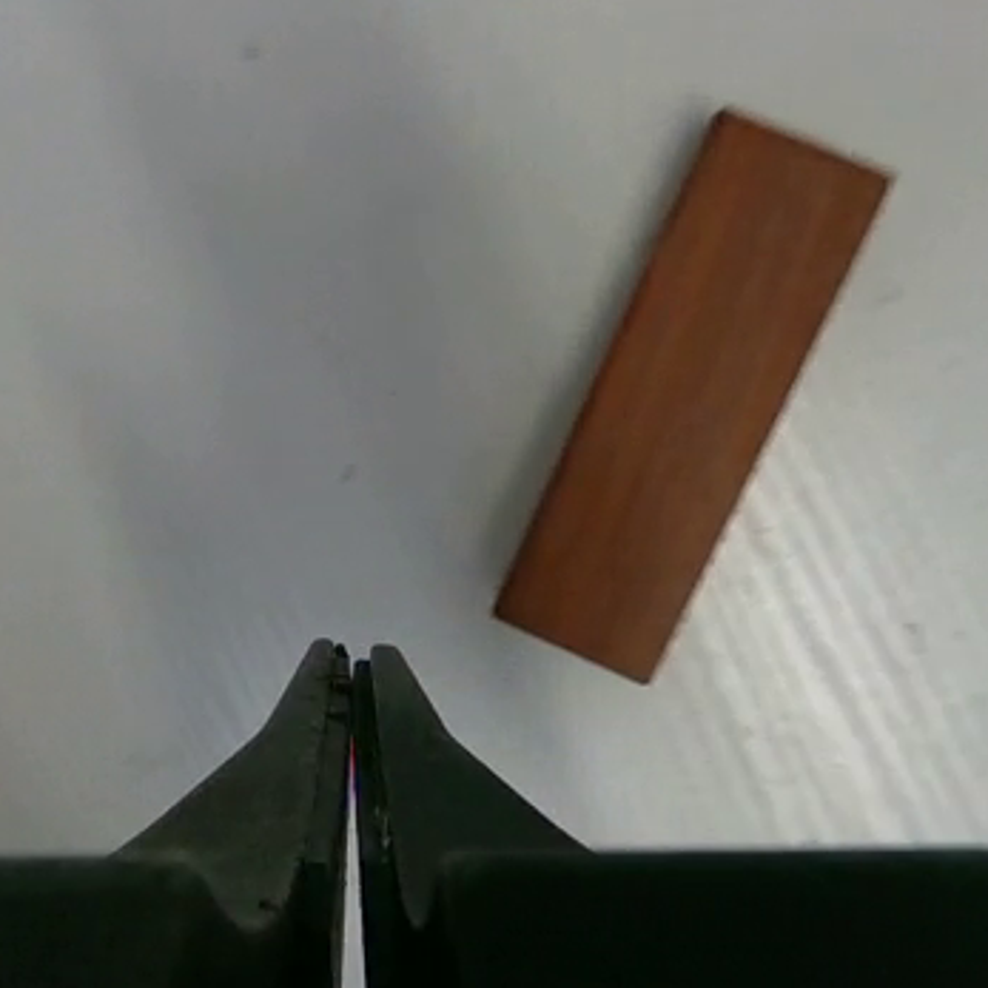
**Question:** How wide is the dark brown notched block at [770, 217] where the fingers would close on it? Answer in a sentence.
**Answer:** The real width of the dark brown notched block at [770, 217] is roughly 1.1 in.

**Question:** How long is it, the dark brown notched block at [770, 217]? Answer in a sentence.
**Answer:** In real life, the dark brown notched block at [770, 217] is about 3.6 in long.

